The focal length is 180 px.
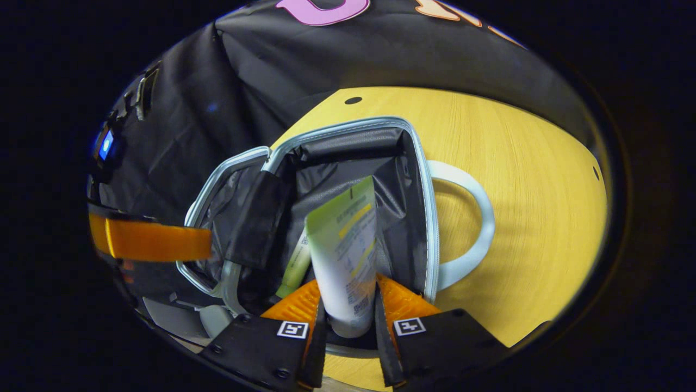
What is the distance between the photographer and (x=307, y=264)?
214 mm

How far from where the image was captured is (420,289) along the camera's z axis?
4.68 inches

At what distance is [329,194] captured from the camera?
264 millimetres

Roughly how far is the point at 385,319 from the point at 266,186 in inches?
9.39

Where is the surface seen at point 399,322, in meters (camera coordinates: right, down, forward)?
(0.025, 0.068, 0.064)

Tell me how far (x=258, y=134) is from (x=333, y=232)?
2.491 feet

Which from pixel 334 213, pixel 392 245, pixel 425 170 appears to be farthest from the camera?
pixel 392 245

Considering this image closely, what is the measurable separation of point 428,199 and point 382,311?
4.46 inches

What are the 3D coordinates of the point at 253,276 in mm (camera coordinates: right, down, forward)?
(-127, 113, 187)

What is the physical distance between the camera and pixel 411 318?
6.5 cm

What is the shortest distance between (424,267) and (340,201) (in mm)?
105

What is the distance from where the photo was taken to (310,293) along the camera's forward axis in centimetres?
10.4

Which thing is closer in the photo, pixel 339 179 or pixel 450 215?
pixel 450 215

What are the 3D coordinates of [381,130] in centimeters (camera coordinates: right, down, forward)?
(4.7, -11.7, 23.4)

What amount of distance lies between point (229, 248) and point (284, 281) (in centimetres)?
8.7

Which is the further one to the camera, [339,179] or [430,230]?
[339,179]

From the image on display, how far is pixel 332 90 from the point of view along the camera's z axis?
0.513 meters

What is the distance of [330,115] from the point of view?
16.90 inches

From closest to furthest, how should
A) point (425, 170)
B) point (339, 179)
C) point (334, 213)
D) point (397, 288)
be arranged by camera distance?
point (334, 213), point (397, 288), point (425, 170), point (339, 179)

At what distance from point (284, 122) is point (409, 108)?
21.91 inches

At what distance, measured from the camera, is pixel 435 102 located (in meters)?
0.345

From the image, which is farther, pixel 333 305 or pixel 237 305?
pixel 237 305

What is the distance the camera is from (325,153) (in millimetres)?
285
